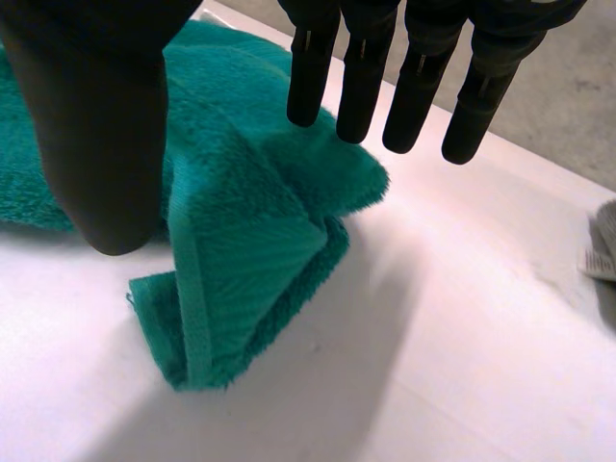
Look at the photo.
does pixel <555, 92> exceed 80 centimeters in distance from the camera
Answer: no
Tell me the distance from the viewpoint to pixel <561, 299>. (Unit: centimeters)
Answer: 25.1 centimeters
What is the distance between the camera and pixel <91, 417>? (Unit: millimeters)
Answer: 119 millimeters
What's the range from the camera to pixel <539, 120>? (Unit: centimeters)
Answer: 55.7 centimeters
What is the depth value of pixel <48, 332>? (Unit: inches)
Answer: 5.2 inches
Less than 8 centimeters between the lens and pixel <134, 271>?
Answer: no
